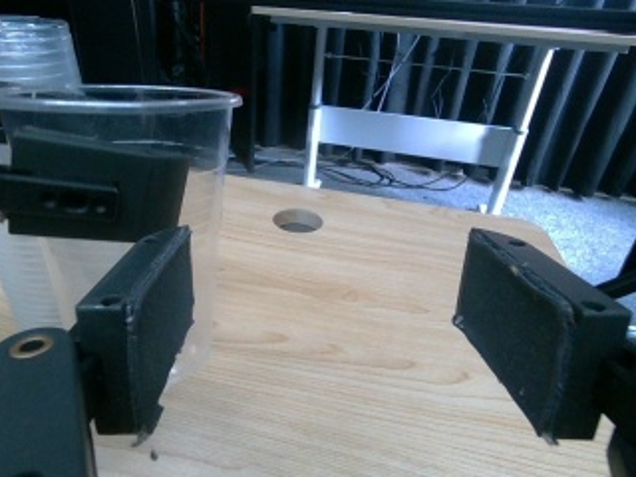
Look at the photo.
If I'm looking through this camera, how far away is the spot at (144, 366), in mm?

73

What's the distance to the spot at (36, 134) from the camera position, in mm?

89

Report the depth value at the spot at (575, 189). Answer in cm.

213.0

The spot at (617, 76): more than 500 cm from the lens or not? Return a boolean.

False

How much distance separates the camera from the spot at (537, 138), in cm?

206.6

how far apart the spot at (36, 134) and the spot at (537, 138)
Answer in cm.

229.0

